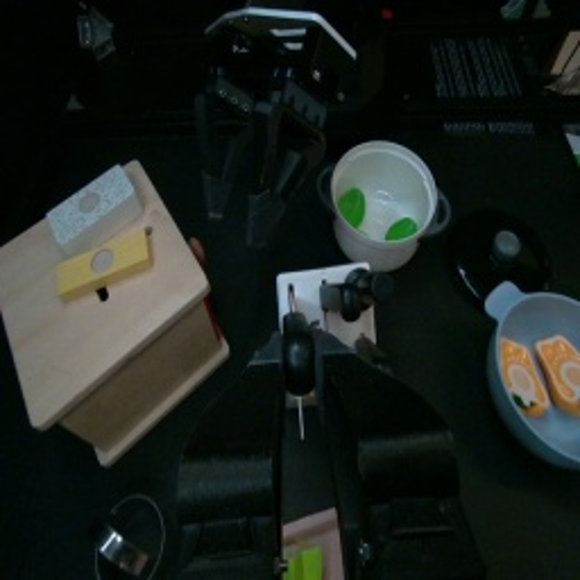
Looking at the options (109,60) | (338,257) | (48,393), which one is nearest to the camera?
(48,393)

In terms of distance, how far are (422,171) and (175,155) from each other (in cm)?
35.2

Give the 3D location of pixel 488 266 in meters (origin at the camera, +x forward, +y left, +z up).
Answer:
(0.412, -0.230, 0.023)

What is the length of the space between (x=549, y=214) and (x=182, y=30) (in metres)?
0.64

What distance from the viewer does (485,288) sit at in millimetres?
400

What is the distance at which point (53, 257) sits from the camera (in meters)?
0.32

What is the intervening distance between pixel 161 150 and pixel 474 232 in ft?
1.47

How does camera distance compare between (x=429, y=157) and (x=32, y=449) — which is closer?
(x=32, y=449)

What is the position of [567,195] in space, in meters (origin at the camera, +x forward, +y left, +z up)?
(0.464, -0.365, 0.096)

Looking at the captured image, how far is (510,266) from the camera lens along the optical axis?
411mm

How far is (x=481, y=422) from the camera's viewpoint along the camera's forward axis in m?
0.36

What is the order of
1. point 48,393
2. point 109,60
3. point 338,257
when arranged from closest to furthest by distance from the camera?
point 48,393 → point 338,257 → point 109,60

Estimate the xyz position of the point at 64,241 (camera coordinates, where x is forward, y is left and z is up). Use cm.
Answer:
(30.2, 19.5, 3.3)

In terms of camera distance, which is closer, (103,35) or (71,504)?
(71,504)

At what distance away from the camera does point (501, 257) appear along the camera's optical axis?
406mm

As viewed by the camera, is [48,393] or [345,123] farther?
[345,123]

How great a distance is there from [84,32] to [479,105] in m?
0.67

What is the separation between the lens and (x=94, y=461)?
0.36 metres

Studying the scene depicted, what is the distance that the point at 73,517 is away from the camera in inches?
13.13

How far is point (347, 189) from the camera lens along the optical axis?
45.3cm

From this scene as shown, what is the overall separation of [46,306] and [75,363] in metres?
0.06

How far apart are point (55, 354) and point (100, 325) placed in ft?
0.12

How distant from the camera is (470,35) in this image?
23.80 inches
